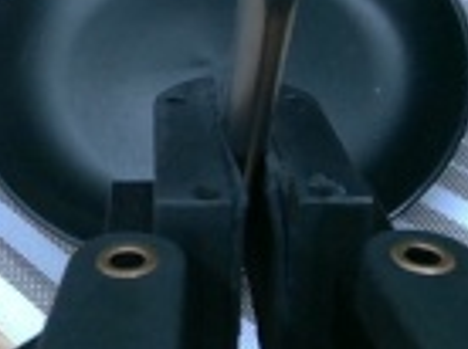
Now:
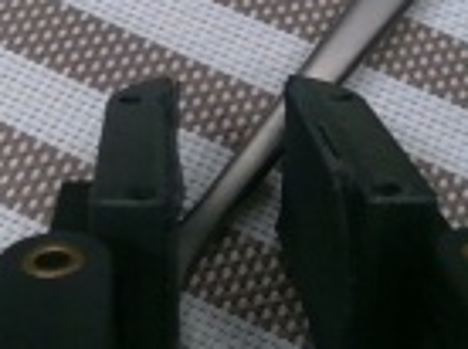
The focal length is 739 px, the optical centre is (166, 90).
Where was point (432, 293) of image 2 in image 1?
on the gripper
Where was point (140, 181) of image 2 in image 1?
on the gripper
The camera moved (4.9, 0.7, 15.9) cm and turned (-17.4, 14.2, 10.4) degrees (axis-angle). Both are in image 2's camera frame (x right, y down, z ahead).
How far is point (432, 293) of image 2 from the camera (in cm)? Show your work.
Match in image 1: it moves with the camera, so can't triangulate
Depth by eye ≈ 6.9 cm
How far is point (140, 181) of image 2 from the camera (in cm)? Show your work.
Match in image 1: it moves with the camera, so can't triangulate
Depth by eye ≈ 7.2 cm
